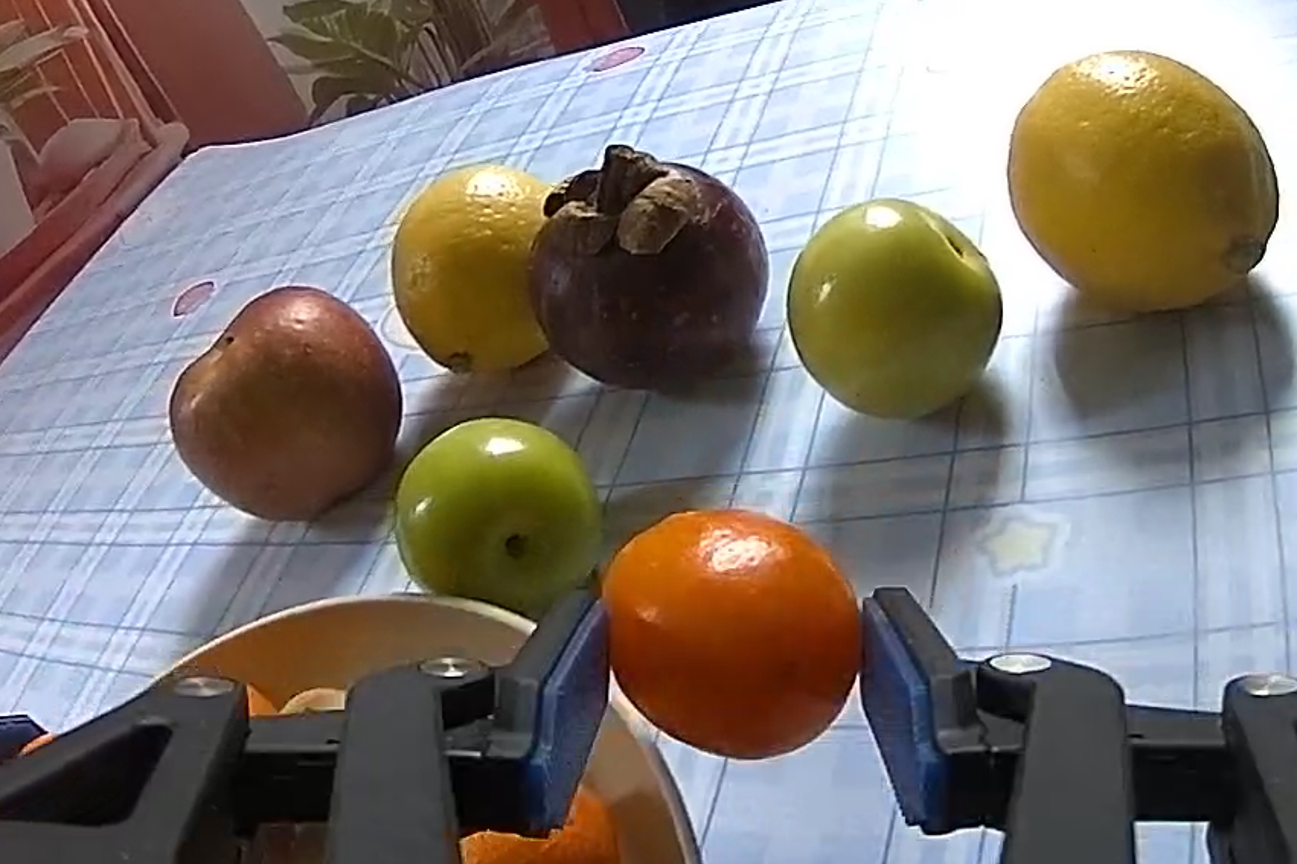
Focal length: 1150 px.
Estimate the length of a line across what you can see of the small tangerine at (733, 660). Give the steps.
True size ≈ 3.0 cm
Edges: (725, 511), (740, 760)
Apparent size = √((740 - 725)² + (760 - 511)²) = 249 px
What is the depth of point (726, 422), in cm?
27.6
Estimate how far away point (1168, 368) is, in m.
0.229
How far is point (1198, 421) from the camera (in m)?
0.214
